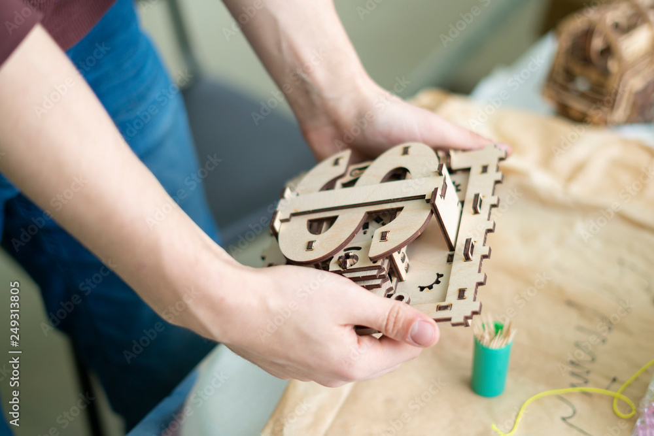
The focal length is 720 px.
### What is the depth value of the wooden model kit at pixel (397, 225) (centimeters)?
Depth: 47.7 centimeters.

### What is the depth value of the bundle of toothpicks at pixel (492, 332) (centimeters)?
Depth: 51.6 centimeters.

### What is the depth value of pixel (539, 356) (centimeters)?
Depth: 54.9 centimeters.

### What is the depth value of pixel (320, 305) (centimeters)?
Depth: 45.6 centimeters.

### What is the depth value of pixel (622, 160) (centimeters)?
Depth: 71.2 centimeters.

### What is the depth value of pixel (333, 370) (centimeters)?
Depth: 46.0 centimeters.

